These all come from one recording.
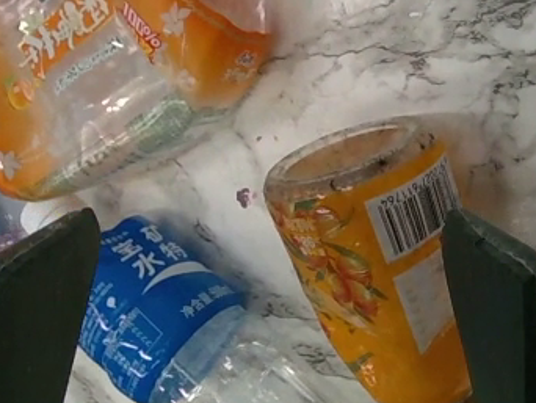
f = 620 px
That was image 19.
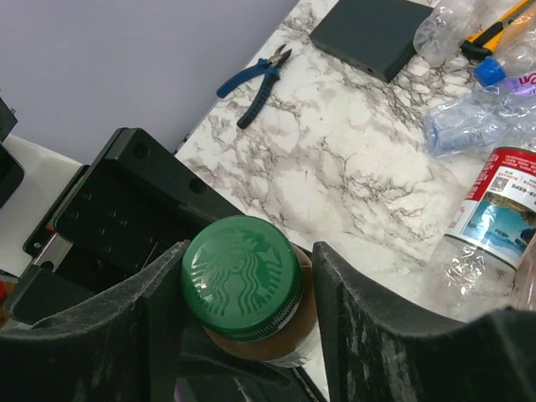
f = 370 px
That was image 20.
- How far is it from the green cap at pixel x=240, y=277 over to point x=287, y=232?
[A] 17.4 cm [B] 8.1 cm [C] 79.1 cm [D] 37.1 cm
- [D] 37.1 cm
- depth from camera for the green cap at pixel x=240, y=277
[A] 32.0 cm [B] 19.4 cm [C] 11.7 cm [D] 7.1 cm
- [C] 11.7 cm
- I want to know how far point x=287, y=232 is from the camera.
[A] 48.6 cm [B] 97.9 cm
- [A] 48.6 cm
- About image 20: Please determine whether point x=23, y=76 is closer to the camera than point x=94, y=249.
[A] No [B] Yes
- [A] No
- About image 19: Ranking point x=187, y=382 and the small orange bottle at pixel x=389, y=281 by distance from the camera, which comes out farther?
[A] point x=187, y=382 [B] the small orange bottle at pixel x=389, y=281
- [A] point x=187, y=382
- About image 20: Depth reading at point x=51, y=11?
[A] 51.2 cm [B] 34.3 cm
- [A] 51.2 cm
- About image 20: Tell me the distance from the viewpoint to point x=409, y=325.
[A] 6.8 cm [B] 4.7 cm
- [A] 6.8 cm
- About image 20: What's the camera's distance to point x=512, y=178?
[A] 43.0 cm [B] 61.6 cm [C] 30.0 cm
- [C] 30.0 cm
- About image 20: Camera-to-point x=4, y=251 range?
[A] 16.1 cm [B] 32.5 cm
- [A] 16.1 cm
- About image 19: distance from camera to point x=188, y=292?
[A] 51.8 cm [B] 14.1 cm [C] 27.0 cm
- [C] 27.0 cm
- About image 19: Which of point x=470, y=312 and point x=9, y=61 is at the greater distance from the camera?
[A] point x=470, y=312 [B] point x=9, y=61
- [B] point x=9, y=61
